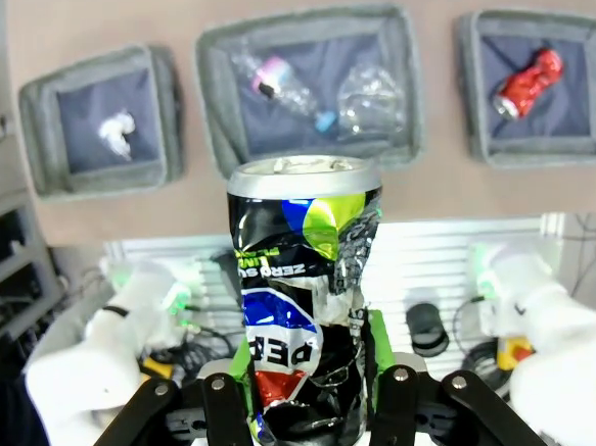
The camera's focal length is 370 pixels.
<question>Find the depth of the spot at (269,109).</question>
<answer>53.7 centimetres.</answer>
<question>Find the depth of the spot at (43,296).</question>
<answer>167.8 centimetres.</answer>
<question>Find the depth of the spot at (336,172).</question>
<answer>10.1 centimetres.</answer>
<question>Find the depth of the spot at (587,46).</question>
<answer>42.8 centimetres.</answer>
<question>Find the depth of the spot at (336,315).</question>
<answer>11.1 centimetres.</answer>
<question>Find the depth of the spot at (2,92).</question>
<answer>143.5 centimetres.</answer>
